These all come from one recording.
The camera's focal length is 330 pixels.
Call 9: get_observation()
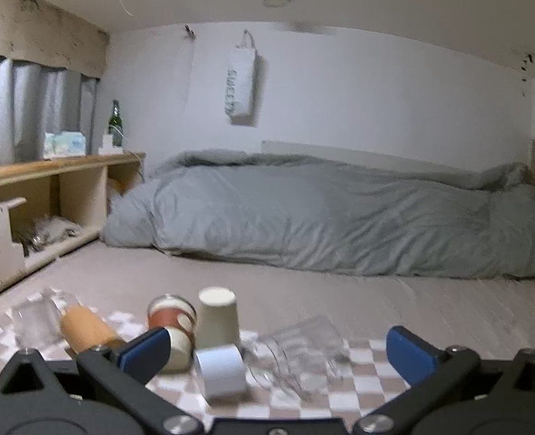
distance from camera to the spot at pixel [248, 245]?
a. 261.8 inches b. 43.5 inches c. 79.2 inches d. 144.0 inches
b
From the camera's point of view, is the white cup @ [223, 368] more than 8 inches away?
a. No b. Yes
b
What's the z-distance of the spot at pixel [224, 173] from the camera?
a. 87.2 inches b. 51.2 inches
b
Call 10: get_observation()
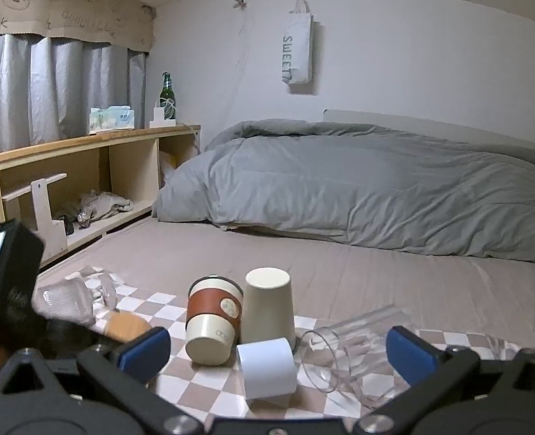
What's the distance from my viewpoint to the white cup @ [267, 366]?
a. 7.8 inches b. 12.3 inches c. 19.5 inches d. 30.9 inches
b
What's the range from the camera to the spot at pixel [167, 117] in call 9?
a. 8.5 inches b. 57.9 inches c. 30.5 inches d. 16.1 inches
b
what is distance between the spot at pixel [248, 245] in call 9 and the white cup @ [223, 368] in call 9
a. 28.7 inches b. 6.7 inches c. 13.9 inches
a
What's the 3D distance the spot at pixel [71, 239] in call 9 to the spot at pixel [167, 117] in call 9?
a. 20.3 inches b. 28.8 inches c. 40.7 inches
b
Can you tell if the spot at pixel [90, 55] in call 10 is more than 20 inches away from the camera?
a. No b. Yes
b
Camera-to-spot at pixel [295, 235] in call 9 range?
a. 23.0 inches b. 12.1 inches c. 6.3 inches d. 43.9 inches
d
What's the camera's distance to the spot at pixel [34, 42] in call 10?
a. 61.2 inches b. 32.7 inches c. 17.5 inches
b
